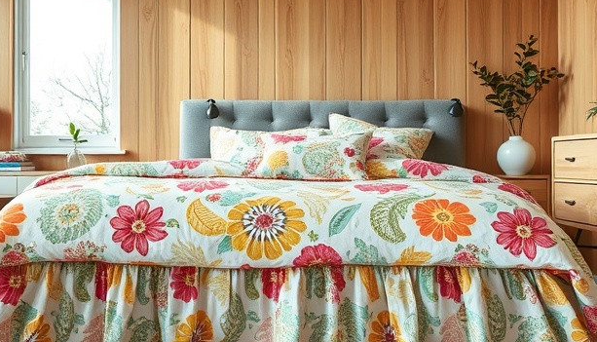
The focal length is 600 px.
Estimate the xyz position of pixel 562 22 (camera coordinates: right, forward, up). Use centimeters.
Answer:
(171, 403, 96)

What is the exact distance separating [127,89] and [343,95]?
1.45m

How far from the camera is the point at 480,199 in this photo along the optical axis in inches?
81.9

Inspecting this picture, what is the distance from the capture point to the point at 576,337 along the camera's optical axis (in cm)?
203

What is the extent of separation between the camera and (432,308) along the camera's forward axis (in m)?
2.00

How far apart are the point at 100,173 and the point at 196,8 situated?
1.79m

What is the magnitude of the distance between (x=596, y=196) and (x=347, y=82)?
1733 millimetres

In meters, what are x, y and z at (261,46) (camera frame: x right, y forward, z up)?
(-0.25, 3.99, 0.83)

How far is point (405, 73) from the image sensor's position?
159 inches

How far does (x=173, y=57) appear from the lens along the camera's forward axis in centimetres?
397

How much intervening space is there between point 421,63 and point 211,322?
8.63ft

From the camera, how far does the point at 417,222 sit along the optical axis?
6.51ft

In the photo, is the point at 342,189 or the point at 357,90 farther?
the point at 357,90

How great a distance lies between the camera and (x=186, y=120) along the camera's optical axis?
151 inches

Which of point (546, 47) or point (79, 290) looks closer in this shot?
point (79, 290)

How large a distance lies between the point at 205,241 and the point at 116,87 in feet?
7.92

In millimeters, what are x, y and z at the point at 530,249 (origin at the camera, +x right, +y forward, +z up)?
(735, 1973, -251)

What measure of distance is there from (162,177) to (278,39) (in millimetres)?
1732

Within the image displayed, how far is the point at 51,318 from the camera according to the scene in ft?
6.38

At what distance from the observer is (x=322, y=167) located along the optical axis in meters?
2.73
